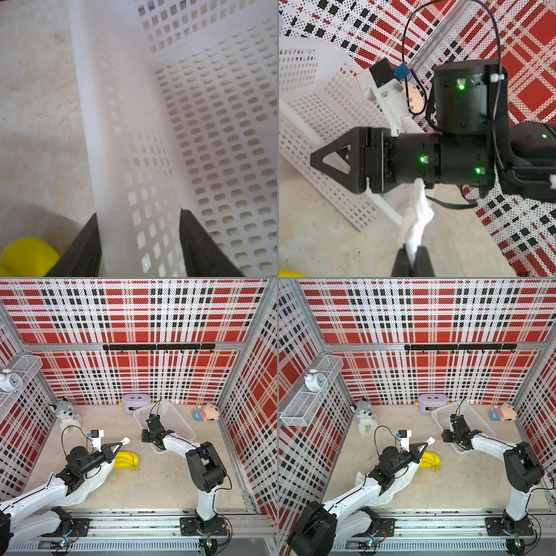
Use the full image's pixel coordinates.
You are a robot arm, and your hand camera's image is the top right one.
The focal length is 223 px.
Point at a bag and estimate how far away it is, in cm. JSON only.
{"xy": [416, 211], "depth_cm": 9.6}
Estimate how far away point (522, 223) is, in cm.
67.7
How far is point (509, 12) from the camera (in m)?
0.697
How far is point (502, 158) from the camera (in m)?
0.218
